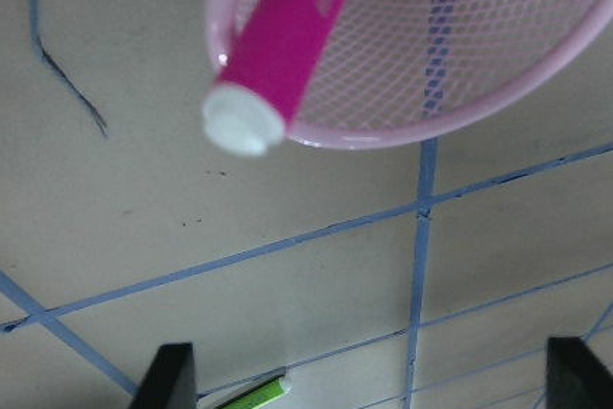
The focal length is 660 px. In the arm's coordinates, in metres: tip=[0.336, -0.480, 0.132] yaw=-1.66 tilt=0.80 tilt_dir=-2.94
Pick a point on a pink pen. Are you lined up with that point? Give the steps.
Pink pen: at (253, 100)
Where the gripper would land if lowered straight down: (239, 5)
Gap right in the picture ≈ -0.016 m (as if seen from straight overhead; perspective puts the point's pixel right of the landing spot)
Gap up in the picture ≈ 0.076 m (as if seen from straight overhead; perspective puts the point's pixel below the landing spot)
Picture right, in the arm's axes = (cos(yaw), sin(yaw)) = (cos(-1.66), sin(-1.66)) = (-0.089, -0.996)
Picture up, in the arm's axes = (-sin(yaw), cos(yaw)) = (0.996, -0.089)
Move = gap right * picture right + gap up * picture up = -0.016 * (-0.089, -0.996) + 0.076 * (0.996, -0.089) = (0.077, 0.009) m
Goal = tip + move = (0.336, -0.480) + (0.077, 0.009) = (0.413, -0.471) m
Length of the move = sqrt(0.077^2 + 0.009^2) = 0.078 m
Lined up (within 0.02 m)? 0.078 >= 0.02, so no
